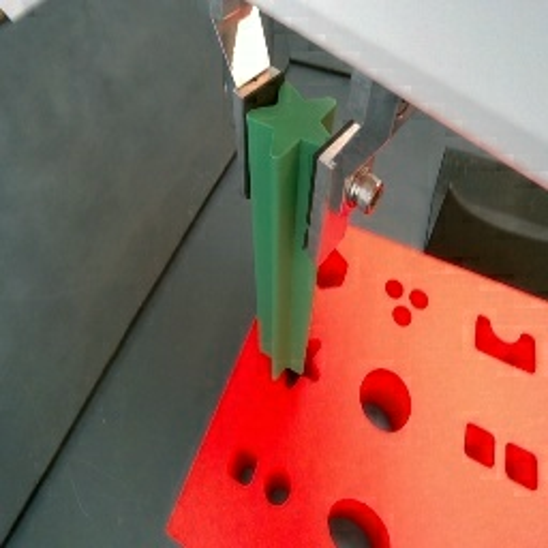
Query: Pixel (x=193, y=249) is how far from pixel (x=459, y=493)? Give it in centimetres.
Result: 29.3 centimetres
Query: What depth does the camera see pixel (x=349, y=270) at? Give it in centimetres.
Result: 28.9 centimetres
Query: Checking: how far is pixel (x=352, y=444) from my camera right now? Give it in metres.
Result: 0.223 metres
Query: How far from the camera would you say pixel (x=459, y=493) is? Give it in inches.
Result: 8.1 inches
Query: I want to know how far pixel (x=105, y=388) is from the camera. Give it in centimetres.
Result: 30.3 centimetres
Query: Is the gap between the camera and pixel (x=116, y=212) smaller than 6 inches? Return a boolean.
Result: False
